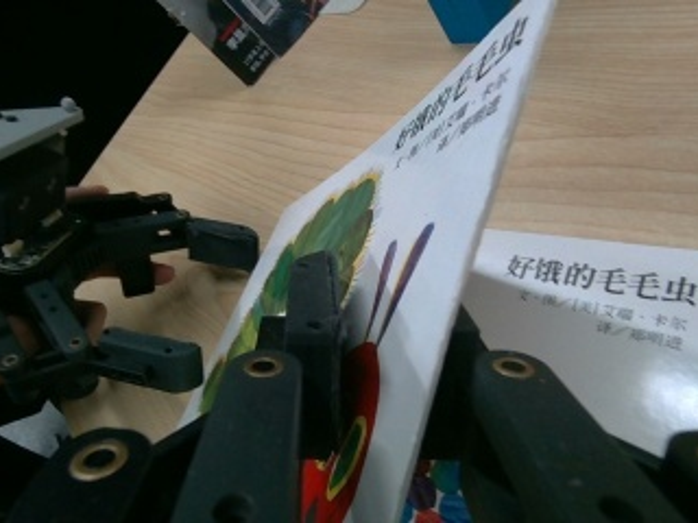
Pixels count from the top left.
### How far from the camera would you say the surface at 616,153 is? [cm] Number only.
17.3

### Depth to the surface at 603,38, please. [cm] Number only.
20.0

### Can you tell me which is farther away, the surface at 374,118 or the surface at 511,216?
surface at 374,118

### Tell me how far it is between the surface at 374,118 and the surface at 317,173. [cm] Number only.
4.3

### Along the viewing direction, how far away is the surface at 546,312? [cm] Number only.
16.0

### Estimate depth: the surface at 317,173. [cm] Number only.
26.9

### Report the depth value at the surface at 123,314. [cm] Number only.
32.5

